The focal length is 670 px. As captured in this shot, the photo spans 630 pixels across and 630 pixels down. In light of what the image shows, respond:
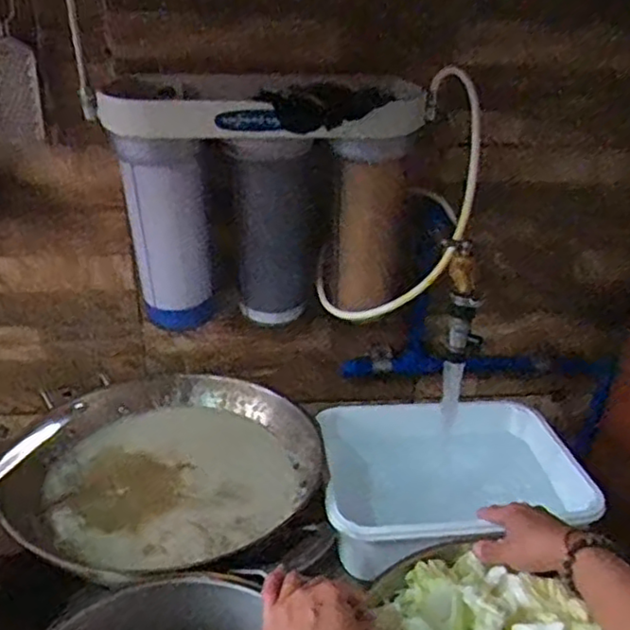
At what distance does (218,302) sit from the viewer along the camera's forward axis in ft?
2.781

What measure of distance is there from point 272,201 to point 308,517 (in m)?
0.348

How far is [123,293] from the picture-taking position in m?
0.887

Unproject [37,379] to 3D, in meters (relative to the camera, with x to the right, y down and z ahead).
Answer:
(-0.378, 0.088, 0.918)

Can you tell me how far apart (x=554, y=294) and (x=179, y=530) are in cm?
55.2

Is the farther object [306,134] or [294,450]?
[294,450]

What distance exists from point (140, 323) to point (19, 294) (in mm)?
154

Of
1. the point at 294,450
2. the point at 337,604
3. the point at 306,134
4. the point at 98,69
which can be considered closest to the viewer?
the point at 337,604

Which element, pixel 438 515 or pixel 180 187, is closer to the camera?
pixel 180 187

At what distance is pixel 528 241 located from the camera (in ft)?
2.749

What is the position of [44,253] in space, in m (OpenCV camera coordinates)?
(-0.339, -0.078, 0.845)

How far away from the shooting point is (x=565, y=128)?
2.042 ft

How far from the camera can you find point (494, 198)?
83.0 cm

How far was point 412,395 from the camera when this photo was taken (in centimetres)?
95.3

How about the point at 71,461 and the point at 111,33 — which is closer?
the point at 111,33

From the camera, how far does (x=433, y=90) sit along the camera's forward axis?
70.8 centimetres

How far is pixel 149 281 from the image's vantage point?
2.601ft

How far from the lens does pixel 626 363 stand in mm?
894

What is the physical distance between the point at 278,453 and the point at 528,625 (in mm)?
372

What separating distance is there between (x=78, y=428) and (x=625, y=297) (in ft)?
2.235

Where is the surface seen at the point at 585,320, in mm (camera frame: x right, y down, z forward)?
(359, 7, 886)

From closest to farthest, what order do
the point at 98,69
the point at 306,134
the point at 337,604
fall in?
the point at 337,604 → the point at 306,134 → the point at 98,69

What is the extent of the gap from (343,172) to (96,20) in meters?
0.307
